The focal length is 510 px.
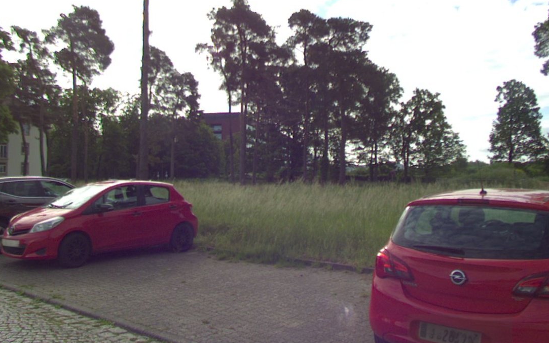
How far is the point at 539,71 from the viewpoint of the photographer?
4413 cm

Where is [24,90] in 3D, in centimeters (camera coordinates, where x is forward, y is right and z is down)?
(7463, -3827, -1198)

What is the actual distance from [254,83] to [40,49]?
3633 centimetres

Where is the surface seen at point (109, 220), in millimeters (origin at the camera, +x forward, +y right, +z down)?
(9137, -3040, 879)

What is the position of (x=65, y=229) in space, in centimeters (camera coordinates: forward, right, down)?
(843, -357, 97)

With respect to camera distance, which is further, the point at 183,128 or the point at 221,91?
the point at 183,128

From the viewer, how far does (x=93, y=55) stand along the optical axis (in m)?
45.9

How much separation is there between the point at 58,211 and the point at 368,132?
151 feet

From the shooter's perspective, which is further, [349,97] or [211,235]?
[349,97]

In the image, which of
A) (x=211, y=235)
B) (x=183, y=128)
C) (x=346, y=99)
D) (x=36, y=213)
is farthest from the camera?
(x=183, y=128)

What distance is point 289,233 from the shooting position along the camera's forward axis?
1035 centimetres

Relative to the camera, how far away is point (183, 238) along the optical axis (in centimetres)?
1054

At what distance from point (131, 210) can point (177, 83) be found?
66702 mm

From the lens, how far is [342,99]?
5499cm

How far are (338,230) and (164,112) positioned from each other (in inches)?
2757

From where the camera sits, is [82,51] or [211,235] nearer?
[211,235]

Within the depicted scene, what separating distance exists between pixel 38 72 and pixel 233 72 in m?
32.9

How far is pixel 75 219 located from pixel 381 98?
49167 millimetres

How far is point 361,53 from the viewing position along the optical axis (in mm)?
54777

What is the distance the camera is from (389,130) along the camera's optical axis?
180ft

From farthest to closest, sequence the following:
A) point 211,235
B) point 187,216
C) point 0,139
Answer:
point 0,139 > point 211,235 > point 187,216

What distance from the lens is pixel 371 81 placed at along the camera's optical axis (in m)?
50.5

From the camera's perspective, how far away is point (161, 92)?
7695 cm
